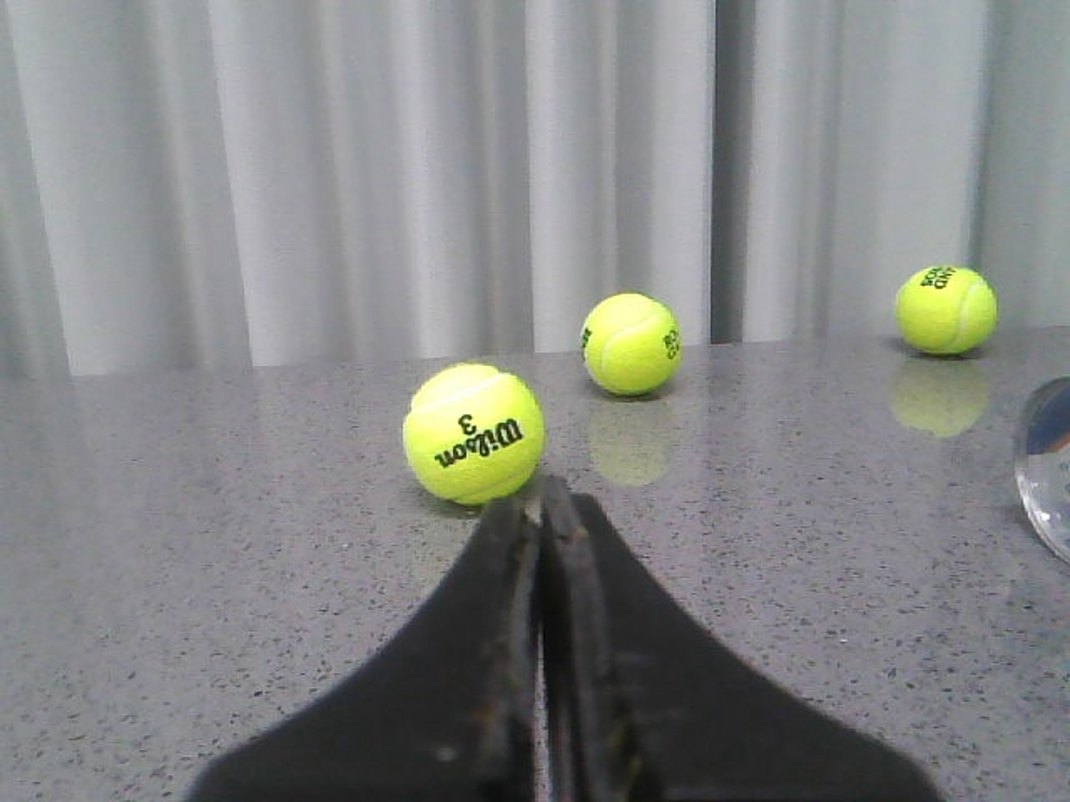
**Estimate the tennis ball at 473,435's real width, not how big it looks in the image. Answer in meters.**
Approximately 0.067 m.

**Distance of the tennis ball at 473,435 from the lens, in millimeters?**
Approximately 372 mm.

